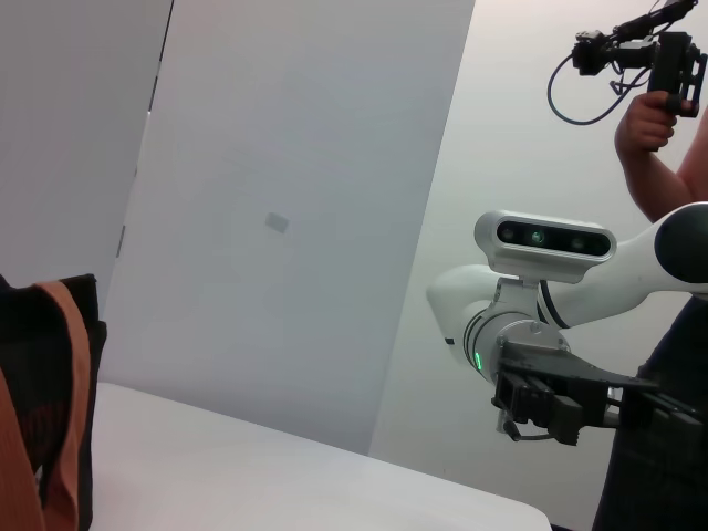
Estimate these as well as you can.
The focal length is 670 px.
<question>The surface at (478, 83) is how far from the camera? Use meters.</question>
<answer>approx. 1.684 meters</answer>
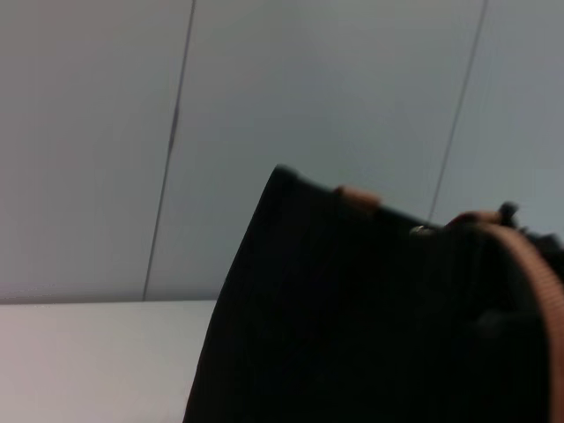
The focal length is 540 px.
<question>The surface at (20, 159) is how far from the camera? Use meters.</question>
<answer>approx. 0.489 meters</answer>
